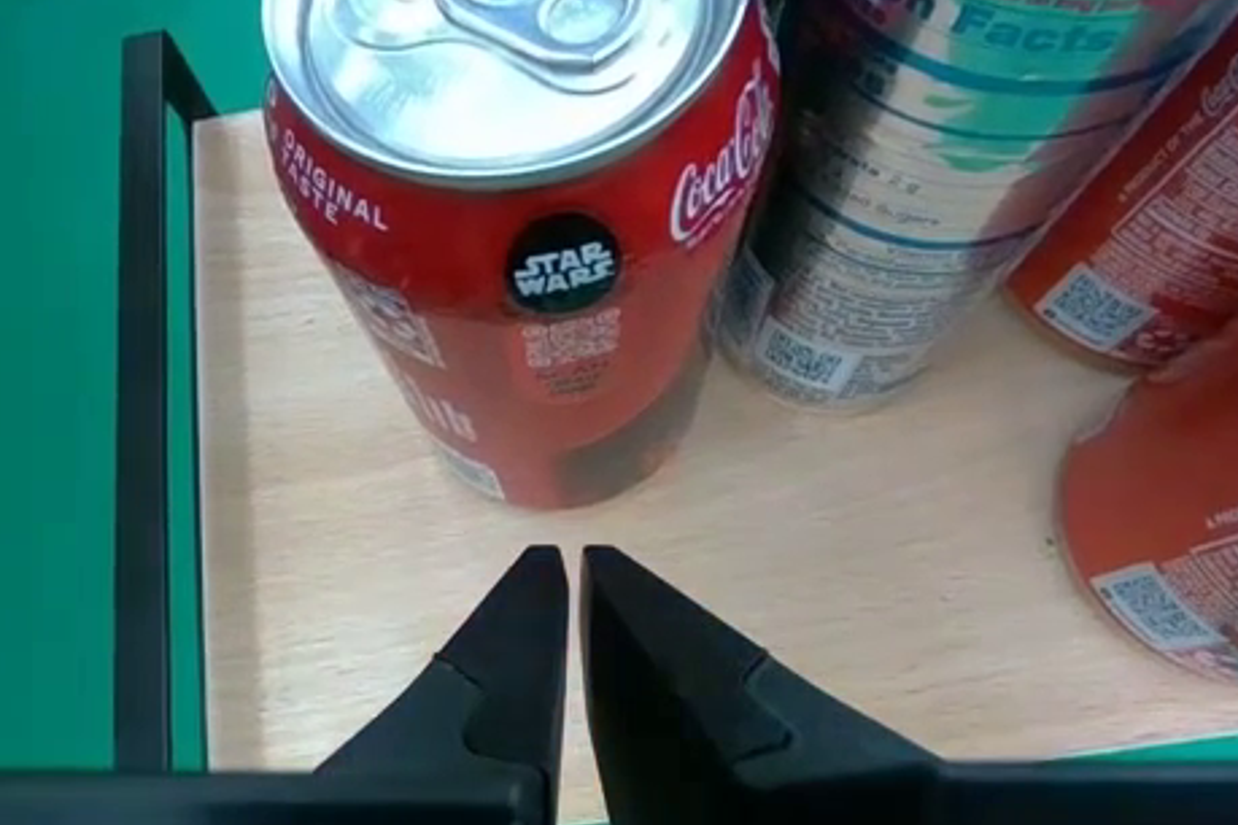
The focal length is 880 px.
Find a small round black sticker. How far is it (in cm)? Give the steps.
Position in the image: (565, 260)
Opposite edges: (511, 264), (619, 264)
Size in pixels = 619 - 511 = 108 px
Real size ≈ 1.2 cm
Distance = focal length × real size / size in pixels = 880 × 1.2 / 108 = 9.8 cm
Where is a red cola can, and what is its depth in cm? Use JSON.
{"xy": [521, 109], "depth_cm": 9.3}
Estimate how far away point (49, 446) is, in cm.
38.5
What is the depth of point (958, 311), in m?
0.161
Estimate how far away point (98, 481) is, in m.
0.377
